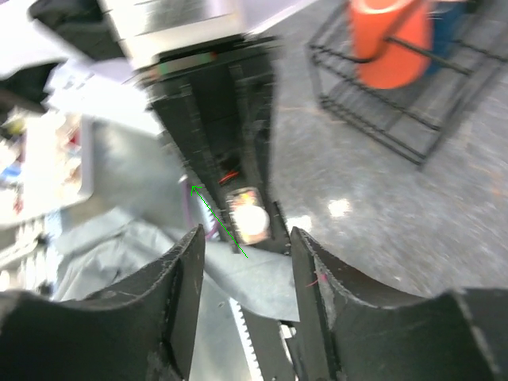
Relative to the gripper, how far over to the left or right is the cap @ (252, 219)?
0.002 m to the right
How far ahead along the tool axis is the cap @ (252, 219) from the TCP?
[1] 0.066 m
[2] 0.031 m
2
